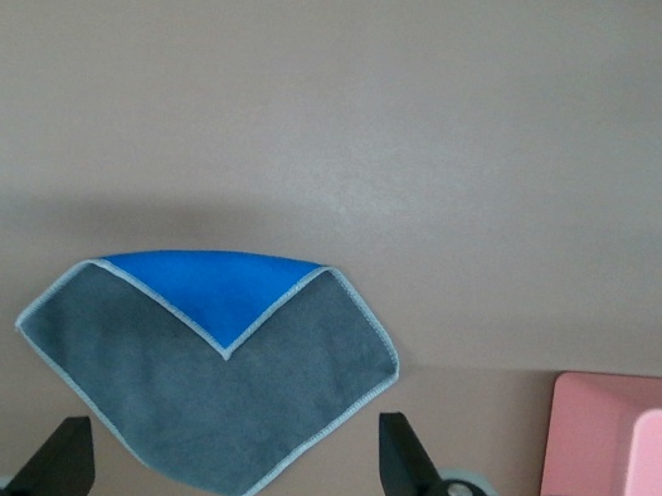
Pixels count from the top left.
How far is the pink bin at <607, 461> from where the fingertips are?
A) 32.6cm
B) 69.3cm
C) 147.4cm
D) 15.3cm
A
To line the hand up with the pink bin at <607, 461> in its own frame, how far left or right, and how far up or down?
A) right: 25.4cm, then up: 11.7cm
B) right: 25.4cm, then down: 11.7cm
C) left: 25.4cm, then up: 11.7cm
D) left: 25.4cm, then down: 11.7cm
B
